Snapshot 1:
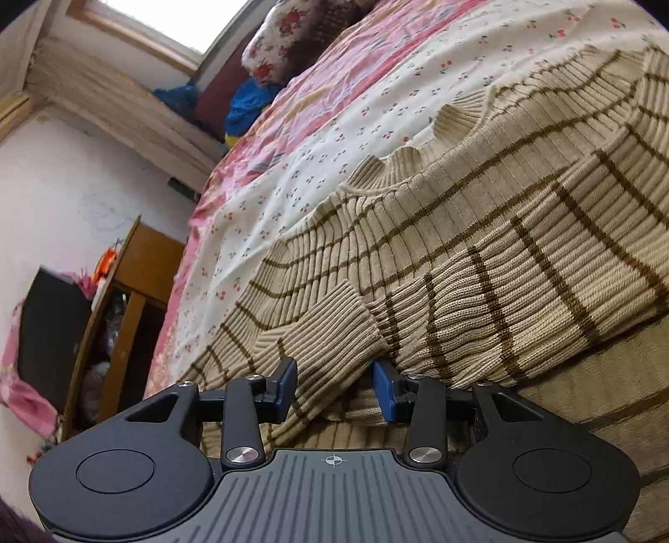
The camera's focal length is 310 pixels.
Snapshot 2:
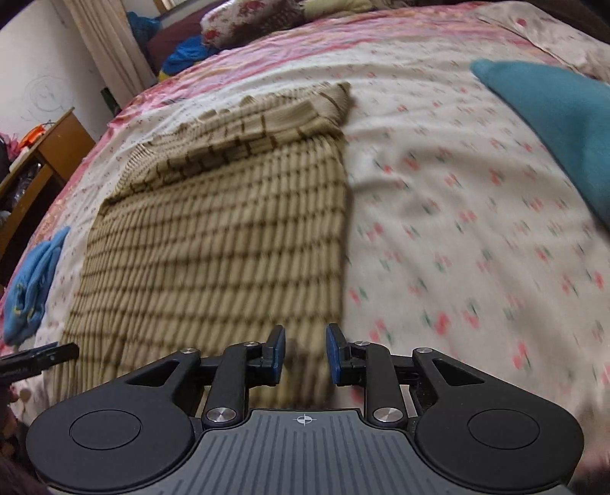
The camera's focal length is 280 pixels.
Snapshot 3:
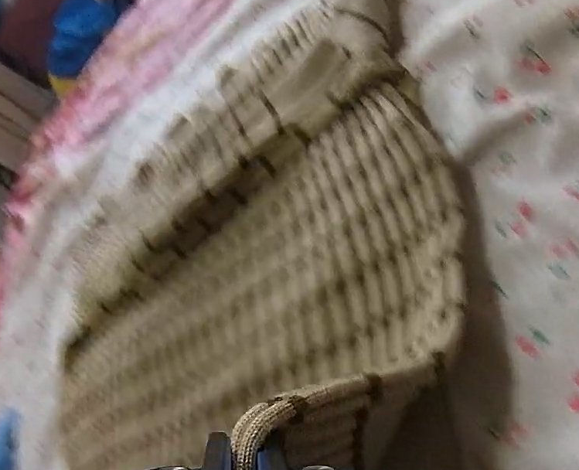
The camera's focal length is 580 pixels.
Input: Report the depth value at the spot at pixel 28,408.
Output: 21.1 in.
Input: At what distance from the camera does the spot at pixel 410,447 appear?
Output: 8.2 in.
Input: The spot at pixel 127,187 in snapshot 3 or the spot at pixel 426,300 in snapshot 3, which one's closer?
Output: The spot at pixel 426,300 in snapshot 3.
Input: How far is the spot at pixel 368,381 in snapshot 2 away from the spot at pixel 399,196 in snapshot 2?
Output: 7.0 in.
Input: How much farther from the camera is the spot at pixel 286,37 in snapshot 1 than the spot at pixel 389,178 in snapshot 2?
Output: 32.3 in.
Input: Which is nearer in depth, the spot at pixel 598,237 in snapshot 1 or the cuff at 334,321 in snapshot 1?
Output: The spot at pixel 598,237 in snapshot 1.
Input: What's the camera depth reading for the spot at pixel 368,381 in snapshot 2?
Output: 2.8 in.
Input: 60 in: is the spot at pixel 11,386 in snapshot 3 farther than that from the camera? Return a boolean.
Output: False
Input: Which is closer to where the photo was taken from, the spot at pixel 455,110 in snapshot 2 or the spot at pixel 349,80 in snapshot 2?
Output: The spot at pixel 455,110 in snapshot 2.
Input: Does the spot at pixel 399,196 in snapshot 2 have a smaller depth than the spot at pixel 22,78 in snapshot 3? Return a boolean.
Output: True
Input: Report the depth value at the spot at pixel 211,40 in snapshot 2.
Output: 47.6 in.
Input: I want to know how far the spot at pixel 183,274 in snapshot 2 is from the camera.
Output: 9.0 in.
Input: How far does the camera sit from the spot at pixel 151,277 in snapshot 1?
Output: 46.5 in.
